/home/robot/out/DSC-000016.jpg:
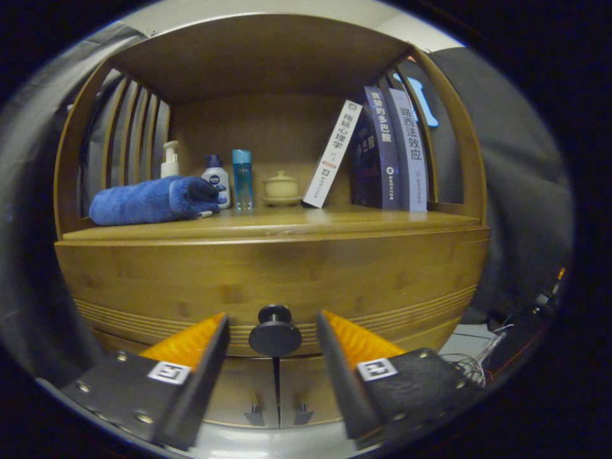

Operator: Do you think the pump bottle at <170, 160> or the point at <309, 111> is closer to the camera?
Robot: pump bottle at <170, 160>
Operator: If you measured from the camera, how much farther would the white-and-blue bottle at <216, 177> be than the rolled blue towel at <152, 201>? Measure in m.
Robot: 0.21
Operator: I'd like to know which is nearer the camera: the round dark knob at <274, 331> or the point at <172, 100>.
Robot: round dark knob at <274, 331>
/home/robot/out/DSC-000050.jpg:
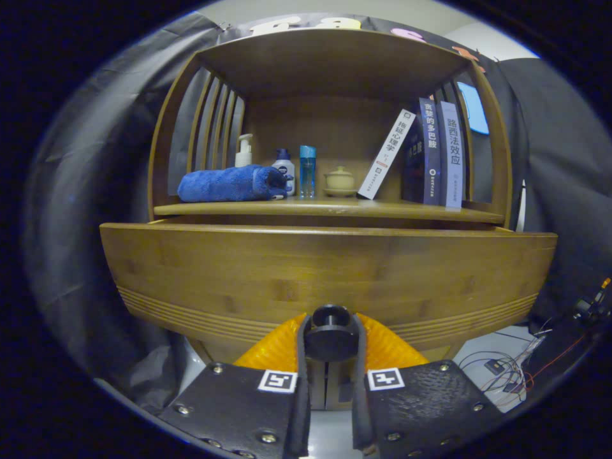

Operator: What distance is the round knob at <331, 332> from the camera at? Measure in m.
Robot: 0.10
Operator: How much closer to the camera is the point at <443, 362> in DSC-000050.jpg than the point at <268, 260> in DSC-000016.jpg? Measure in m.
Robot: 0.08
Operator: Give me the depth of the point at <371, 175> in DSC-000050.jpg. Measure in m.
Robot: 0.39
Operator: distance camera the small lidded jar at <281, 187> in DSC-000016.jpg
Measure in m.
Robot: 0.39
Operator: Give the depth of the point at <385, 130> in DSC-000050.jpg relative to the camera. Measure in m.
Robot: 0.52
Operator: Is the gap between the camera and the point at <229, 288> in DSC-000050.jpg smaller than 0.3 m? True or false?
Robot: true
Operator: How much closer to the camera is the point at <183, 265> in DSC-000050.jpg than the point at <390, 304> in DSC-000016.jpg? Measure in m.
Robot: 0.02
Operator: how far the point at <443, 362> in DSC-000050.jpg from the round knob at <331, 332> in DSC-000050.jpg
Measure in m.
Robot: 0.06
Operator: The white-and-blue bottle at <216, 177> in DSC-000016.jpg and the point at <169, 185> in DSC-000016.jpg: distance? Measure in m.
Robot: 0.22
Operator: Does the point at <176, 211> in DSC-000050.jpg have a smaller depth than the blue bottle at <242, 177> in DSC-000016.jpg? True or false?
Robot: true
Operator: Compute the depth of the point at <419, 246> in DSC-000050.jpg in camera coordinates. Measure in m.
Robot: 0.12
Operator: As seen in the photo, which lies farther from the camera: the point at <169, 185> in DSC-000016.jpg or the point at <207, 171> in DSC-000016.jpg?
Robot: point at <207, 171> in DSC-000016.jpg
